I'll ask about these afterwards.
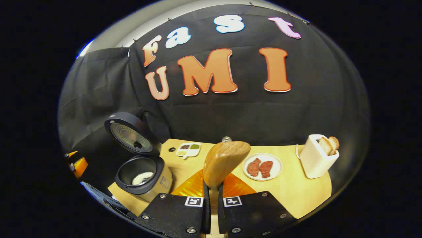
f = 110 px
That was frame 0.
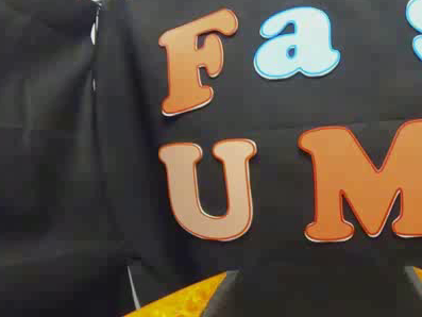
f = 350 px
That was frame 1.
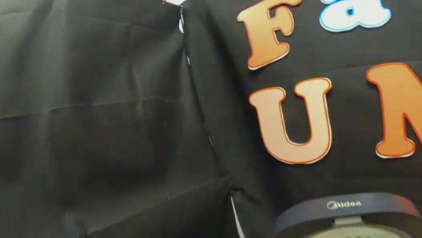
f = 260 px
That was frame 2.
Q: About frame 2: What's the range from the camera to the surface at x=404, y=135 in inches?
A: roughly 22.8 inches
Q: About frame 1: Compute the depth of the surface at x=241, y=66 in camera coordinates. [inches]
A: roughly 37.6 inches
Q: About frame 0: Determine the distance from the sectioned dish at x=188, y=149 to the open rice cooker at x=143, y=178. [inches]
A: roughly 14.9 inches
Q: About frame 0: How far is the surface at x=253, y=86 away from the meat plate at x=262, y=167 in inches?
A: roughly 18.9 inches
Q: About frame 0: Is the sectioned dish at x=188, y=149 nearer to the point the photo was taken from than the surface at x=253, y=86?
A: no
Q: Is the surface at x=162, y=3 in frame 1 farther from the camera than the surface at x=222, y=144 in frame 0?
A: yes
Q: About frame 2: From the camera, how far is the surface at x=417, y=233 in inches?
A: roughly 7.8 inches
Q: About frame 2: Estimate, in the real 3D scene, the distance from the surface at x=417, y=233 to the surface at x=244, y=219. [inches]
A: roughly 40.3 inches
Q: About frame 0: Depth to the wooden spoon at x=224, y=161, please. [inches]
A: roughly 3.0 inches
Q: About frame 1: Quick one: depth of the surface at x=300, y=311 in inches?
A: roughly 33.0 inches
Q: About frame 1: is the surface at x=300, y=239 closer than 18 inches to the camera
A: no
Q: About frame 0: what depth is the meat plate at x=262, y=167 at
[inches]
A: roughly 17.0 inches
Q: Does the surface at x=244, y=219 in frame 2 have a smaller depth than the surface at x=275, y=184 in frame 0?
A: no
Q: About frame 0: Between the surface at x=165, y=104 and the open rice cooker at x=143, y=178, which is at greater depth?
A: the surface at x=165, y=104
